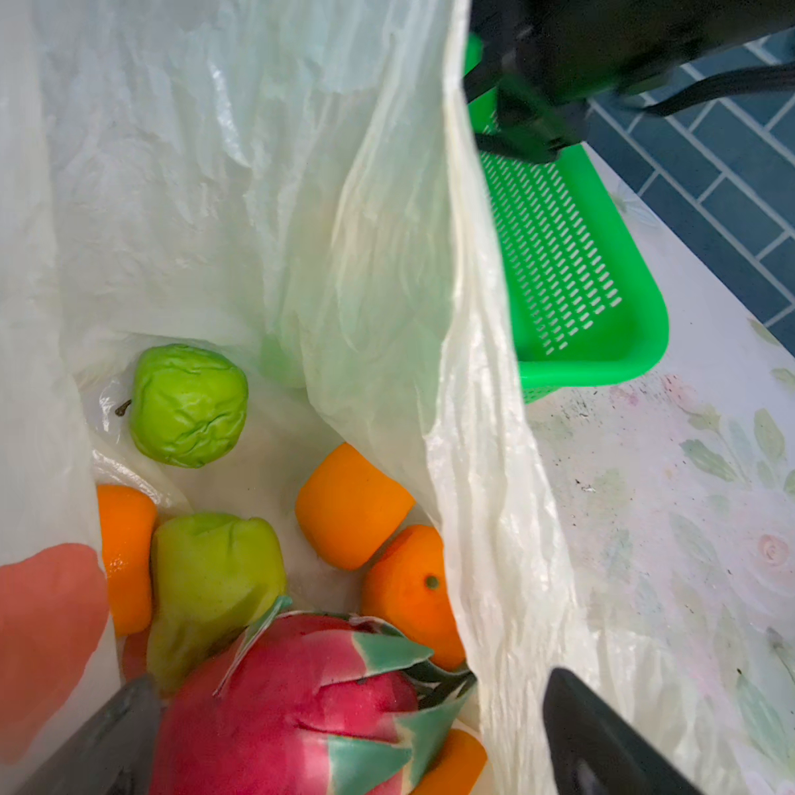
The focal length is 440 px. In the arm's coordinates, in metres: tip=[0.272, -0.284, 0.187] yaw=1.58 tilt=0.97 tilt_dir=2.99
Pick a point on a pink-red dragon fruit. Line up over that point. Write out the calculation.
Pink-red dragon fruit: pixel (292, 703)
Spot straight below the gripper: (288, 691)
Gap right in the picture ≈ 0.002 m
Gap up in the picture ≈ -0.004 m
Picture right, in the arm's axes = (cos(yaw), sin(yaw)) = (cos(1.58), sin(1.58)) = (-0.009, 1.000)
Picture up, in the arm's axes = (-sin(yaw), cos(yaw)) = (-1.000, -0.009)
Move = gap right × picture right + gap up × picture up = 0.002 × (-0.009, 1.000) + (-0.004) × (-1.000, -0.009) = (0.004, 0.002) m
Goal = tip + move = (0.272, -0.284) + (0.004, 0.002) = (0.276, -0.282) m
Distance to move = √(0.004² + 0.002²) = 0.004 m
Lined up already (within 0.02 m)? 0.004 < 0.02, so yes
